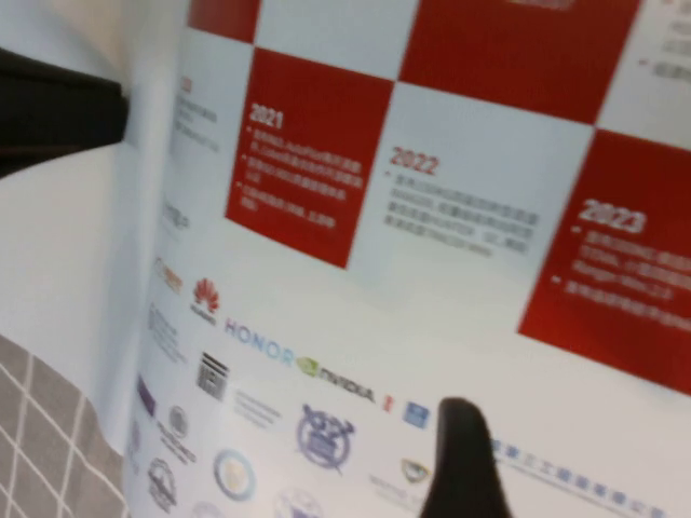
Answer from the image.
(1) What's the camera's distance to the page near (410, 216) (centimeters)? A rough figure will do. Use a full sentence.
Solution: In this image, the depth of the page near (410, 216) is roughly 18 centimeters.
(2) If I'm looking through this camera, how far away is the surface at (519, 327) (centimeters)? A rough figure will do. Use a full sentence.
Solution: The surface at (519, 327) sits 17 centimeters from the camera.
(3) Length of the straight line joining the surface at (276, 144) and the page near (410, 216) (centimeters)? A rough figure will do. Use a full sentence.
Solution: As the crow flies, the surface at (276, 144) to the page near (410, 216) is 5 centimeters.
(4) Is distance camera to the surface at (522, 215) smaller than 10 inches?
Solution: yep
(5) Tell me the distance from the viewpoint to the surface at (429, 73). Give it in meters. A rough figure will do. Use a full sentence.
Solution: Looking through the camera, the surface at (429, 73) is about 0.17 meters away.
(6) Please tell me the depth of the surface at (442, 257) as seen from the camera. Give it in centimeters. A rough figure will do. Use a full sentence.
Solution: The distance between the lens and the surface at (442, 257) is 18 centimeters.
